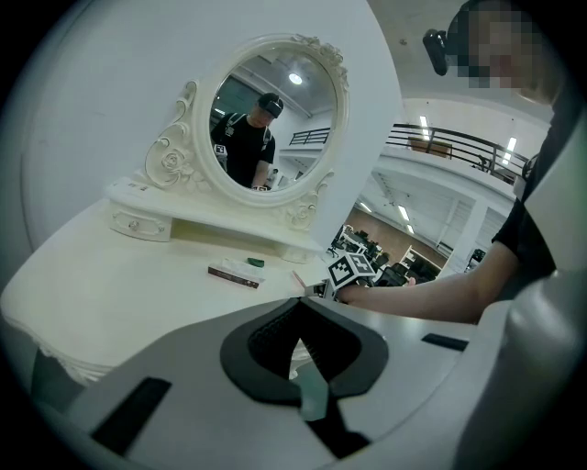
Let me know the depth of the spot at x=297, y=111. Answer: Approximately 451 cm.
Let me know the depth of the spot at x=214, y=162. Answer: Approximately 35 cm.
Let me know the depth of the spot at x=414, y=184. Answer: Approximately 228 cm.
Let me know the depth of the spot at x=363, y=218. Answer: Approximately 512 cm.
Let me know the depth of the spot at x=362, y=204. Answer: Approximately 459 cm.
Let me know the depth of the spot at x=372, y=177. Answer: Approximately 336 cm.
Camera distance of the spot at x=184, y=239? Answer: It's 34 cm away.
